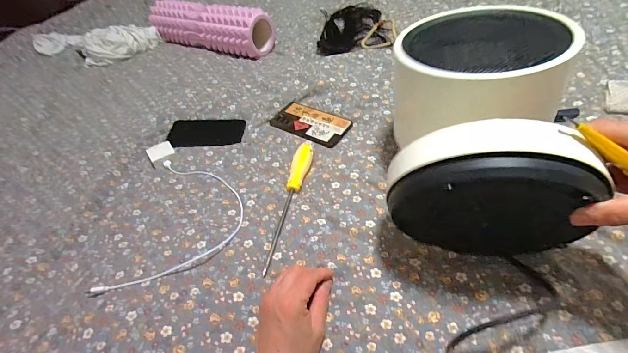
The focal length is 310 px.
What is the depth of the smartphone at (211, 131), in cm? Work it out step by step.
Edges: (168, 133), (244, 132)
True size across the view ≈ 15.8 cm
Apparent size = sqrt((244 - 168)^2 + (133 - 132)^2) = 76 px
Distance from the camera = focal length * true size / apparent size = 310 * 15.8 / 76 = 64.4 cm
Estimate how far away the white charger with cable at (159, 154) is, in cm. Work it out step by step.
Edges: (165, 141), (99, 294)
True size across the view ≈ 26.8 cm
Apparent size = sqrt((165 - 99)^2 + (294 - 141)^2) = 167 px
Distance from the camera = focal length * true size / apparent size = 310 * 26.8 / 167 = 49.7 cm
